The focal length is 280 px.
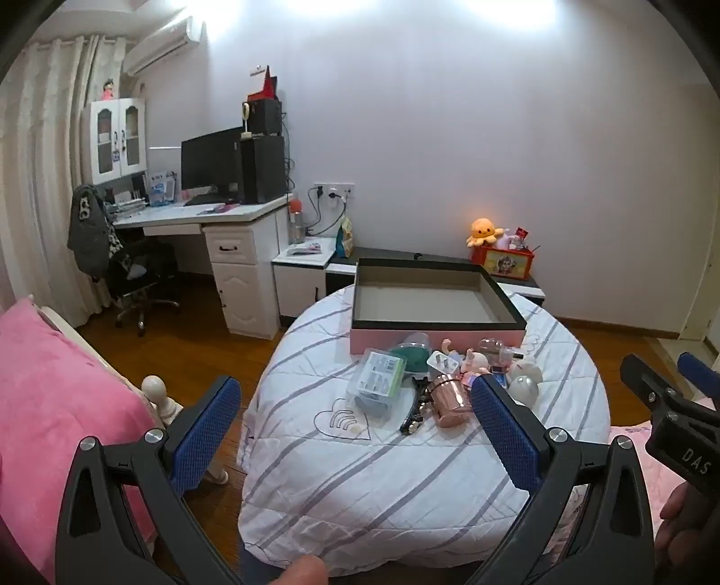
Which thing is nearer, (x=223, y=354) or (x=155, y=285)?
(x=223, y=354)

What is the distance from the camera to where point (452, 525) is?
0.597 feet

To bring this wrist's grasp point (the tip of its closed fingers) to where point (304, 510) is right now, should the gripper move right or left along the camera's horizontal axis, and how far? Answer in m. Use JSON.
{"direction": "left", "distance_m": 0.053}

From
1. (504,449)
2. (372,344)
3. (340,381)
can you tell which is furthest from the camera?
(372,344)

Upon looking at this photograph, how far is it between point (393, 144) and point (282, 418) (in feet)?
4.849

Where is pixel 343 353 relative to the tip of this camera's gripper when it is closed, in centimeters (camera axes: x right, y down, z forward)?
(-1.5, 5.1, 27.6)

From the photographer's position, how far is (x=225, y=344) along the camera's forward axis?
145.7cm

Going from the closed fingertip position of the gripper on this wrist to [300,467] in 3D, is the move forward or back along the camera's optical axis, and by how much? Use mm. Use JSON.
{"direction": "forward", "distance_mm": 125}

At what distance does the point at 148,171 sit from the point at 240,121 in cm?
106.7

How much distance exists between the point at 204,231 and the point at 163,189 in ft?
3.413

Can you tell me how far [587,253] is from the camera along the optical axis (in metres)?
1.346

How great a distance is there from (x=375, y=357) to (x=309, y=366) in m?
0.094

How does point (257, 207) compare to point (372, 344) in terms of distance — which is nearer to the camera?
point (372, 344)

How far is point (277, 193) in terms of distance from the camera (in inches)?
57.52

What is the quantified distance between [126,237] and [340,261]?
1.519 meters

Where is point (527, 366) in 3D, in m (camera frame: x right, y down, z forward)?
(0.236, 0.096, 0.315)

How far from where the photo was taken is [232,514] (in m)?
0.675

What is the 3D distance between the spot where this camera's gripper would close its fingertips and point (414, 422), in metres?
0.208

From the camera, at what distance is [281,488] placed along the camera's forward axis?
25.2cm

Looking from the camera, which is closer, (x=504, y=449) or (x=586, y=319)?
(x=504, y=449)

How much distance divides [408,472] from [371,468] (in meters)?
0.039

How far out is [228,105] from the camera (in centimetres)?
139.5

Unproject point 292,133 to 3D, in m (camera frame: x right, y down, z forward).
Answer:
(-0.364, -0.968, 1.429)

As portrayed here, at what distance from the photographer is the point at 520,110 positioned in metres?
1.087

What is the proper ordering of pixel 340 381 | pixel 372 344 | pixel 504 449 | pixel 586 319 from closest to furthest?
pixel 504 449
pixel 340 381
pixel 372 344
pixel 586 319

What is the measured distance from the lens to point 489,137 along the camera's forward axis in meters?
1.220

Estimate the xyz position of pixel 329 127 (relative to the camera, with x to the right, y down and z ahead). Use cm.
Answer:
(-13.6, -96.7, 137.9)
